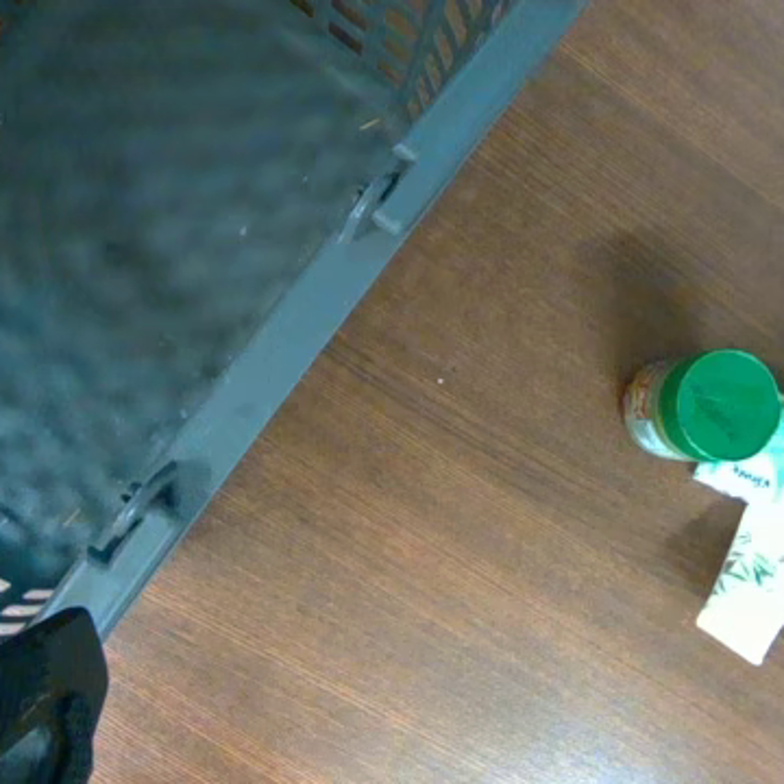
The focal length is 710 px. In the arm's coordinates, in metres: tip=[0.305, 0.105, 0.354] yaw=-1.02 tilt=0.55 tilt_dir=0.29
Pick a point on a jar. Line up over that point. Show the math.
Jar: at (704, 406)
Going straight down, the gripper lands at: (365, 485)
Offset right in the picture: about 0.189 m
Offset up in the picture: about 0.049 m
Picture right, in the arm's axes = (cos(yaw), sin(yaw)) = (cos(-1.02), sin(-1.02)) = (0.523, -0.852)
Picture up, in the arm's axes = (-sin(yaw), cos(yaw)) = (0.852, 0.523)
Move = offset right * picture right + offset up * picture up = 0.189 * (0.523, -0.852) + 0.049 * (0.852, 0.523) = (0.141, -0.135) m
New position = tip + move = (0.305, 0.105) + (0.141, -0.135) = (0.446, -0.030) m
Length of the move = sqrt(0.141^2 + (-0.135)^2) = 0.195 m
Already lined up (within 0.02 m)? 0.195 >= 0.02, so no
